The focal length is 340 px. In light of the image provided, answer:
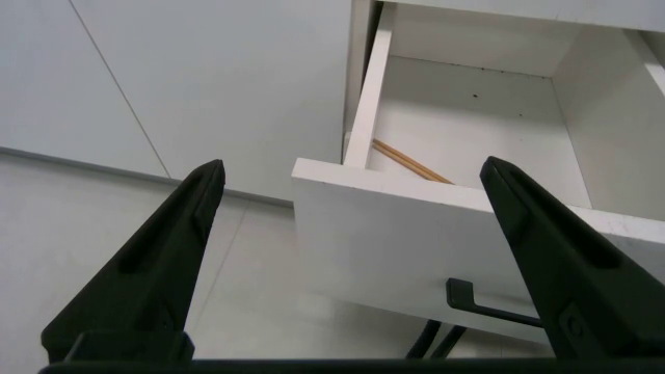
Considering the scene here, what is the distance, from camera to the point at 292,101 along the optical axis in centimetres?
49.7

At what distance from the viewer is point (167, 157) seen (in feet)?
2.211

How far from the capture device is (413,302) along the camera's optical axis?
0.371 meters

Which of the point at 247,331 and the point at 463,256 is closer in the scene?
the point at 463,256

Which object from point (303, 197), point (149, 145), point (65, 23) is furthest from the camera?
point (149, 145)

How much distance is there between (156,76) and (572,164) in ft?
2.013

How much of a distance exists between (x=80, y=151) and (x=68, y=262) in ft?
0.830

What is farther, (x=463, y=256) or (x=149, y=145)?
(x=149, y=145)

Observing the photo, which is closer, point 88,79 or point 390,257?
point 390,257

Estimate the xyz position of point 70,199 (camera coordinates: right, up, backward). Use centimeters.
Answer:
(-66.8, -2.3, -86.2)

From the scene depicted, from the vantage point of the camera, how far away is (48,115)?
0.653m

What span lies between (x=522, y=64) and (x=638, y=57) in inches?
6.88

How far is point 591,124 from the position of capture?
44.0 cm

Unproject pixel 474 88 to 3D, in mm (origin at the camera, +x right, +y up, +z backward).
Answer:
(232, 165, -545)

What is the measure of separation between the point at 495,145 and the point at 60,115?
774mm

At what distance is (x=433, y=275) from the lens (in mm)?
311

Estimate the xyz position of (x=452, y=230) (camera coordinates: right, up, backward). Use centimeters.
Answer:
(9.0, -2.9, -24.9)

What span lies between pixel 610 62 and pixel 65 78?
2.652 ft

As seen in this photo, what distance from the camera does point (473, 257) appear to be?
0.902ft

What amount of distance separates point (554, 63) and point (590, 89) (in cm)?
10.2

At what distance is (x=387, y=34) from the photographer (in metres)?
0.414

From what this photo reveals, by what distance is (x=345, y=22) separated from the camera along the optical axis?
39.0 cm

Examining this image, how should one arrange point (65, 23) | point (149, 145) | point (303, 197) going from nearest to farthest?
1. point (303, 197)
2. point (65, 23)
3. point (149, 145)
